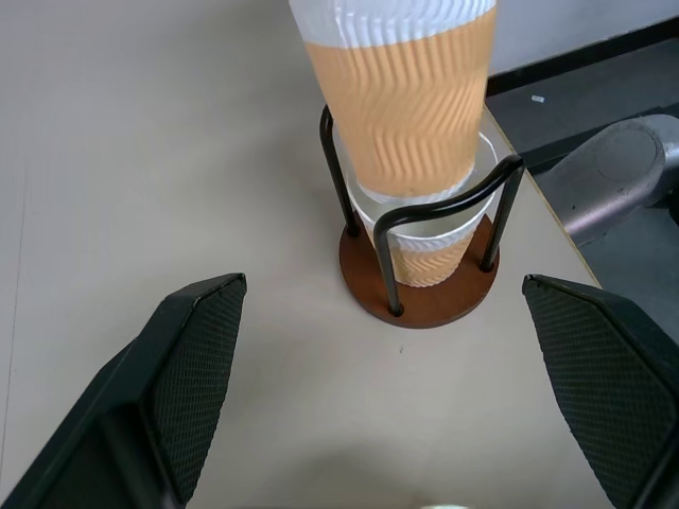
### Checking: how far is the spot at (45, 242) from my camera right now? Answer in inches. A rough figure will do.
13

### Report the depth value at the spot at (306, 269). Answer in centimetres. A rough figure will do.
29

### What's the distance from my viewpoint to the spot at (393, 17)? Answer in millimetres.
106

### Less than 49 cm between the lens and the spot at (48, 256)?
Yes

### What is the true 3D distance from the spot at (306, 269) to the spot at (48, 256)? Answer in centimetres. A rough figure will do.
21

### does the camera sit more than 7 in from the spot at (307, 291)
Yes

